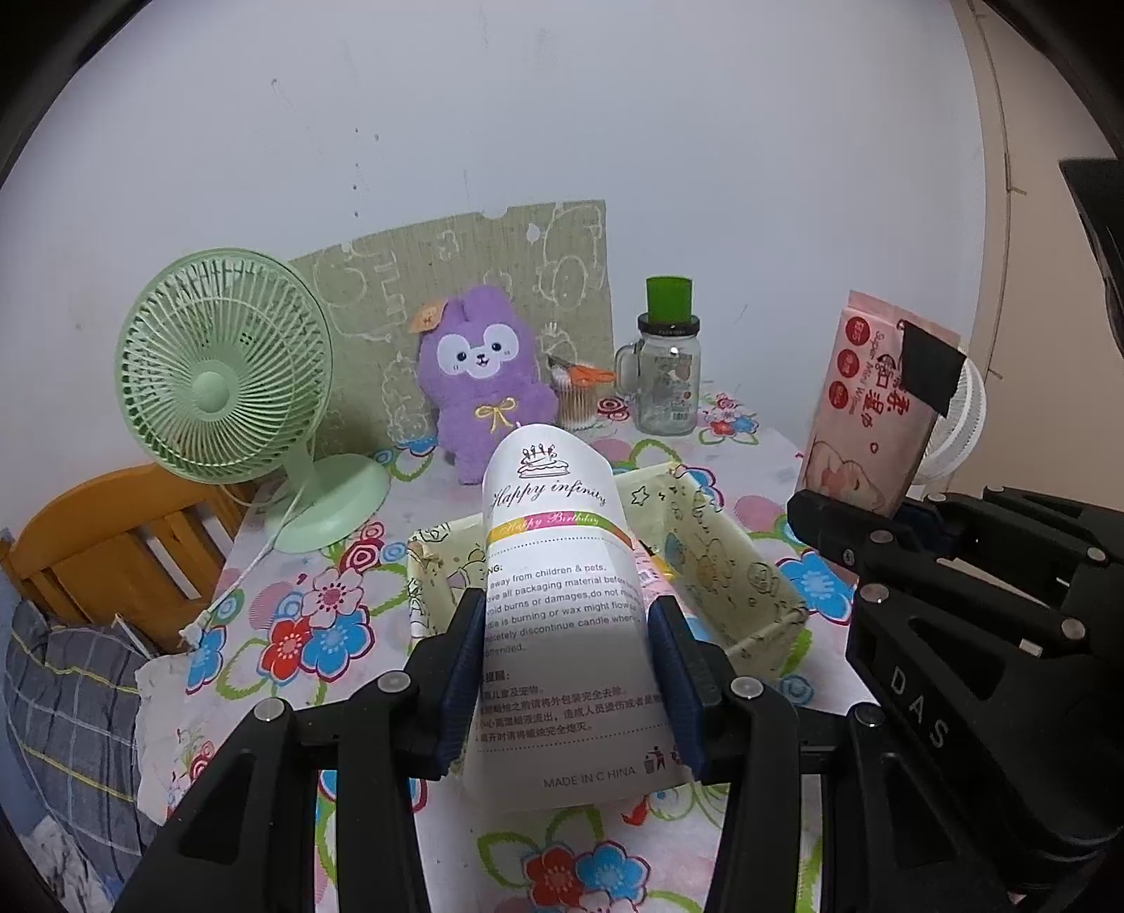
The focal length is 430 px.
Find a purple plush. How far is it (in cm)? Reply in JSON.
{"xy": [478, 372], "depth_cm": 44.3}
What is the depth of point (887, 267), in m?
0.604
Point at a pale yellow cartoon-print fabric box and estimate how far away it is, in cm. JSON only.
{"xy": [751, 609], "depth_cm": 23.7}
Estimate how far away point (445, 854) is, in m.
0.182
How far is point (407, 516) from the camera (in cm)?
44.2
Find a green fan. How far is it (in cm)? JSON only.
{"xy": [224, 347], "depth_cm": 24.2}
